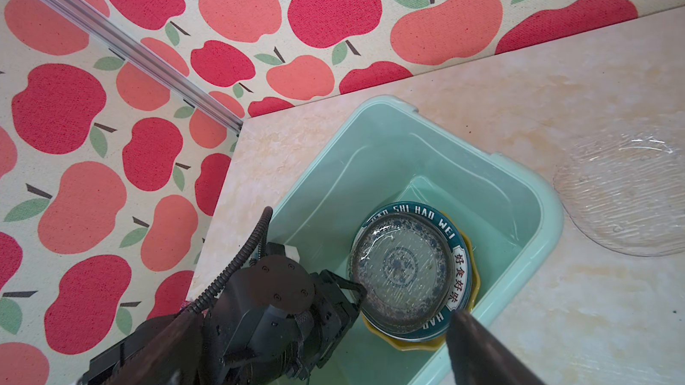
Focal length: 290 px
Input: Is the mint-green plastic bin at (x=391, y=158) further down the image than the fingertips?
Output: No.
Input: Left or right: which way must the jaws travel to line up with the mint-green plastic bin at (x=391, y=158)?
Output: Right.
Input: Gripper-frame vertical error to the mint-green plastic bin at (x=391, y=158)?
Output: 10.9 cm down.
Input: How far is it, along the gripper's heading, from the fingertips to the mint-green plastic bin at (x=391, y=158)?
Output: 34.4 cm.
